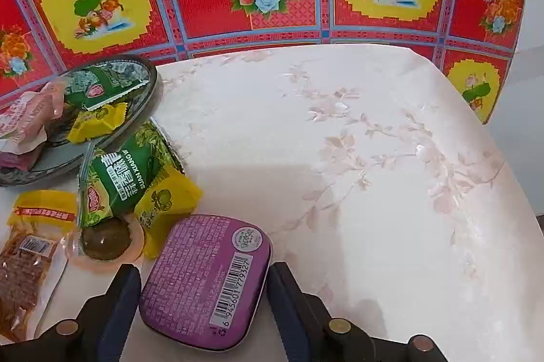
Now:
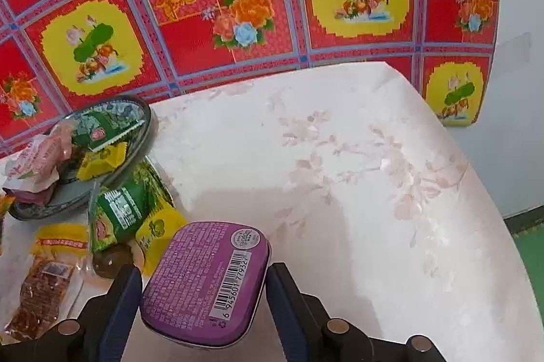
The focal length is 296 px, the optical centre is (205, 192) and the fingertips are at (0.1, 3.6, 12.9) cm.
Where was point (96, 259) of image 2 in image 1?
[85, 236]
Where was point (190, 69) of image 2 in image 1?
[202, 32]
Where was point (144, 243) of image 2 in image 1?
[145, 219]
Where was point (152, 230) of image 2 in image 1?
[156, 203]
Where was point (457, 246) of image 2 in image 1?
[492, 246]
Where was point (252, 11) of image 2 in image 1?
out of view
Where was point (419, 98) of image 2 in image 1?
[451, 88]
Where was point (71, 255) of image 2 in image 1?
[54, 228]
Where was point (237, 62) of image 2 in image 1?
[254, 29]
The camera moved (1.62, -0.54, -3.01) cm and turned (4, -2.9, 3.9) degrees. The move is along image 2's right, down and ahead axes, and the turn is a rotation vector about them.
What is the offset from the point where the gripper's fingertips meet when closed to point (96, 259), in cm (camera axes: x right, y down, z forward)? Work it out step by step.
Match in image 1: (85, 236)
Lens distortion: small
Without the rotation = (85, 236) rotated by (-4, 2.9, -3.9) degrees = (105, 264)
Shift in x = 105 - 96 = 9 px, too small to triangulate
Estimated depth ≈ 17.5 cm
Right of the camera ≈ -6.9 cm
Down from the camera ≈ 4.2 cm
From the fingertips = (right, down, depth) - fingertips = (-6.9, 4.2, 17.5) - (0.1, 3.6, 12.9) = (-7.0, 0.6, 4.6) cm
Is that point where the fingertips would close? no
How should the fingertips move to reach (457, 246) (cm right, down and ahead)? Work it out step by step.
Match in image 1: (492, 246)
Lens distortion: too large to triangulate
Estimated depth ≈ 11.5 cm
Right of the camera ≈ 13.6 cm
Down from the camera ≈ 2.9 cm
From the fingertips = (right, down, depth) - fingertips = (13.6, 2.9, 11.5) - (0.1, 3.6, 12.9) = (13.5, -0.7, -1.4) cm
Is that point where the fingertips would close? no
